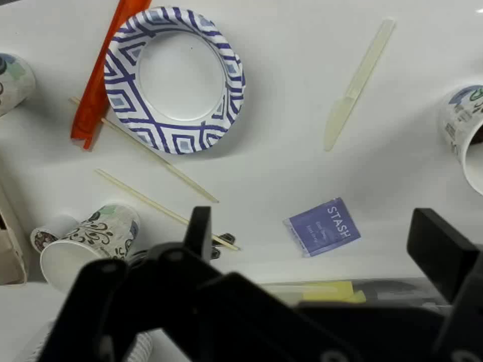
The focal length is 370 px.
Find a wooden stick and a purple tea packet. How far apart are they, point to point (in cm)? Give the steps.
Wooden stick: at (99, 171), depth ≈ 49.1 cm
Purple tea packet: at (323, 229), depth ≈ 47.2 cm
Difference across the image ≈ 30.3 cm
Depth difference = 49.1 - 47.2 = 1.9 cm
Total distance = sqrt(difference across the image^2 + depth difference^2) = sqrt(30.3^2 + 1.9^2) = 30.4 cm
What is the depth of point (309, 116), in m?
0.41
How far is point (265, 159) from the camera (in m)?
0.45
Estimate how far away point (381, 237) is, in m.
0.47
